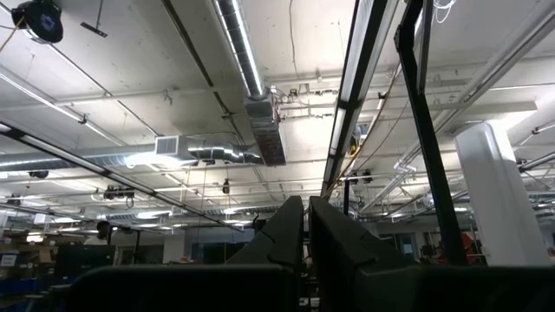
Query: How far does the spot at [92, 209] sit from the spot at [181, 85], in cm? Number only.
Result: 306.5
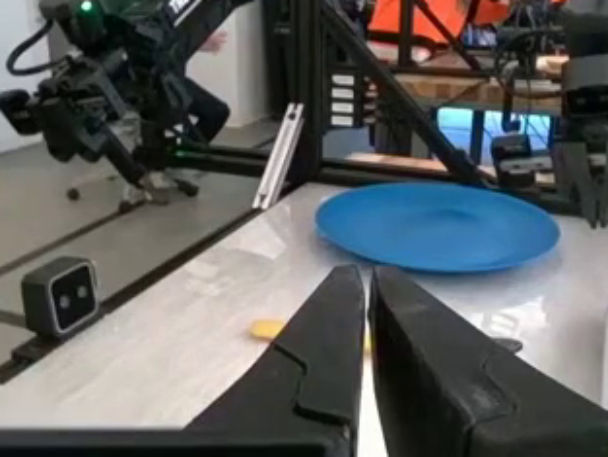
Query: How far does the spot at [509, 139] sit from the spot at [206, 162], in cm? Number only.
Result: 46.1
